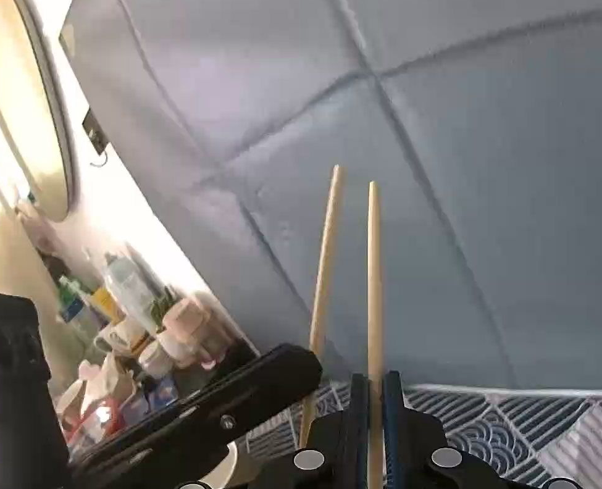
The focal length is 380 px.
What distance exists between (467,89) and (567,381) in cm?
26.6

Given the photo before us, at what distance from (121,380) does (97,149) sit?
0.404 metres

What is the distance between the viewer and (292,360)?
0.130m

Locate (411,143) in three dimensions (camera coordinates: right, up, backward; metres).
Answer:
(0.068, 0.066, -0.229)

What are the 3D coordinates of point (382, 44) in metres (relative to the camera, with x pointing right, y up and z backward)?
(0.043, 0.121, -0.202)

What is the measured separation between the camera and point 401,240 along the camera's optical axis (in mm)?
282

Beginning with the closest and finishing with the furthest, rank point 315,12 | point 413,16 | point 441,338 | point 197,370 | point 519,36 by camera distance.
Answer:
point 519,36
point 413,16
point 315,12
point 441,338
point 197,370

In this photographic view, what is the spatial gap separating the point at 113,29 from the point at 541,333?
20.13 inches

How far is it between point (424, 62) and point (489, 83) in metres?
0.039

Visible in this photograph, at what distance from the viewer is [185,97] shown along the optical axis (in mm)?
328

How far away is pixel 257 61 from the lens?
0.261m

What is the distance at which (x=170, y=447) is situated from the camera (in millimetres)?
97

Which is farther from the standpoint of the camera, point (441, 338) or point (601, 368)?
point (441, 338)

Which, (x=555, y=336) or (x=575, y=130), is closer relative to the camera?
(x=575, y=130)

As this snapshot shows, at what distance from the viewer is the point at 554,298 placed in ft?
0.744

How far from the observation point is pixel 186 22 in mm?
275

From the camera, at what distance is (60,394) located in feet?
2.685

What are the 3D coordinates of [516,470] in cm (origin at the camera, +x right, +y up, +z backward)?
(17.8, -19.1, -24.3)

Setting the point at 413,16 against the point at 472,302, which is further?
the point at 472,302

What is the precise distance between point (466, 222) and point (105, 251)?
0.634 meters

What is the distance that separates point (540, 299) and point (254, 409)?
8.77 inches

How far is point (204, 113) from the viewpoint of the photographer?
32.7 cm

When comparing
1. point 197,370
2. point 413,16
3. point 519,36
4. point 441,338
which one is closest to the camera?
point 519,36
